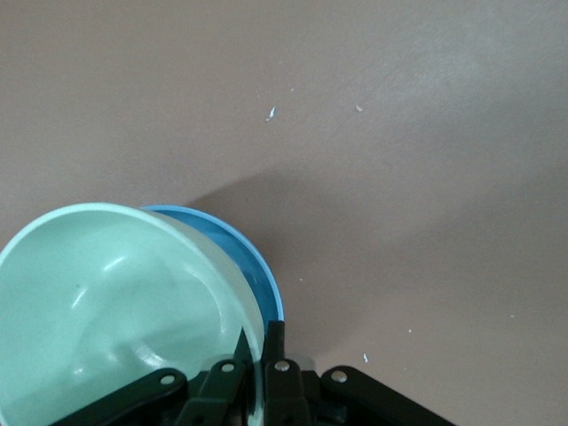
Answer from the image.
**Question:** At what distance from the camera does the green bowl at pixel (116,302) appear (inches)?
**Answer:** Around 7.3 inches.

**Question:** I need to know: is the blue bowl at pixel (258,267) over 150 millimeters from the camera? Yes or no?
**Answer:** Yes

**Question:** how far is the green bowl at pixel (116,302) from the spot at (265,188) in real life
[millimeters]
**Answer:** ~112 millimeters

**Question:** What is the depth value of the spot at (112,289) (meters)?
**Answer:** That's 0.185 meters.

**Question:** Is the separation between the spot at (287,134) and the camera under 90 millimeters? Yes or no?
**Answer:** No

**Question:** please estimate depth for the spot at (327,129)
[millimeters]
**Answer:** Approximately 225 millimeters.

